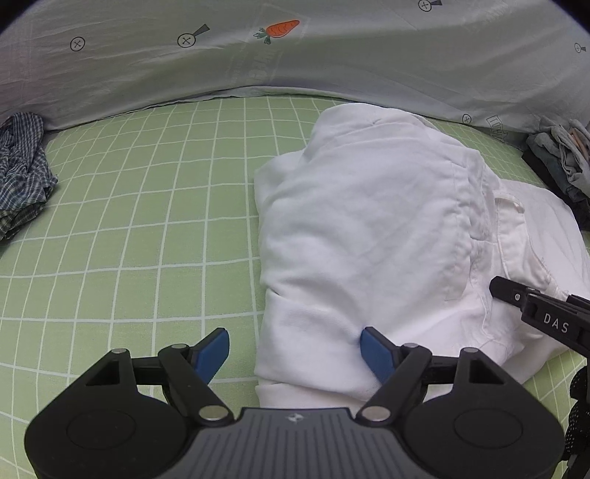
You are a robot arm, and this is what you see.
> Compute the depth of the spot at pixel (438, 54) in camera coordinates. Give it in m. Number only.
0.354
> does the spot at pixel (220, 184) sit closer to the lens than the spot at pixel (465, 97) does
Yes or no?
yes
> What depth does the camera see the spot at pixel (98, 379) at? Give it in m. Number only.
0.068
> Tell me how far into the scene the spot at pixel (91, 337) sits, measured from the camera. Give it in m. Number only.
0.167
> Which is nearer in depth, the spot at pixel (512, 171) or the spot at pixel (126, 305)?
spot at pixel (126, 305)
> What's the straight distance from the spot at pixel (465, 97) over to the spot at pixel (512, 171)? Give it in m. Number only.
0.192
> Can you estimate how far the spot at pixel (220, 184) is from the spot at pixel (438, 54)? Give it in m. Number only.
0.491
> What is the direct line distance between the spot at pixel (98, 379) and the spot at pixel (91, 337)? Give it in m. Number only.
0.137
